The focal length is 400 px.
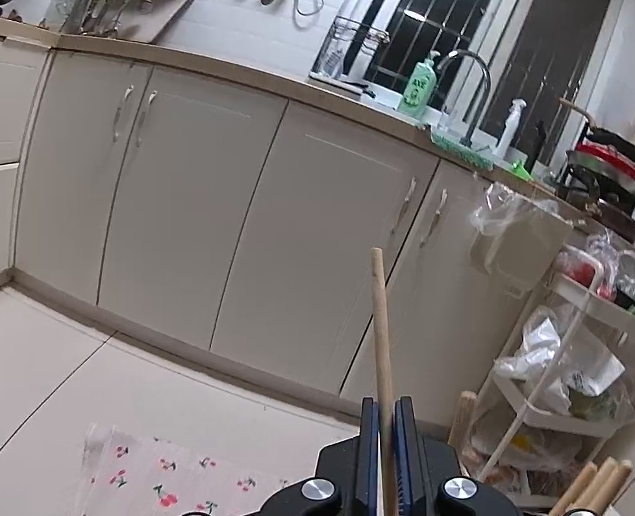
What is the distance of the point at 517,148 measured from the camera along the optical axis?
4.519ft

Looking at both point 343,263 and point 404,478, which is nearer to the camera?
point 404,478

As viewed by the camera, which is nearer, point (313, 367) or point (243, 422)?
point (243, 422)

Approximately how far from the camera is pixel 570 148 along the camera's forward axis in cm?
135.5

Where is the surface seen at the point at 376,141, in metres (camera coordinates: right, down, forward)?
(0.127, -0.264, 0.873)

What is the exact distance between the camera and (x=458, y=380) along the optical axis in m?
0.983

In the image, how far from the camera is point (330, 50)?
4.504 feet

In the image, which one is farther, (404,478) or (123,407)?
(123,407)

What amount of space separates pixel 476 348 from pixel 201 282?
727 mm

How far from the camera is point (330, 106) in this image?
33.97 inches

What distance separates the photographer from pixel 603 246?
74.5 centimetres

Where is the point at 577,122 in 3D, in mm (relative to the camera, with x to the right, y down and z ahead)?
(1039, -606, 1339)

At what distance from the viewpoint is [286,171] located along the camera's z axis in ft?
2.976

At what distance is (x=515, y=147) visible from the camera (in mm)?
1383

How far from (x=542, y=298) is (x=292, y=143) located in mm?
685

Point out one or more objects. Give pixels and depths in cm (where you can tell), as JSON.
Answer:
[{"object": "white trolley", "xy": [565, 380], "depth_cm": 70.6}, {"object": "wooden chopstick", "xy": [384, 354]}, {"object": "cherry-print cloth", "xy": [156, 497], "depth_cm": 21.7}]

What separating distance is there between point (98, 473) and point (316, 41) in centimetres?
146.4

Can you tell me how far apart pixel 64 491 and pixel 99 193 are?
2.358 ft
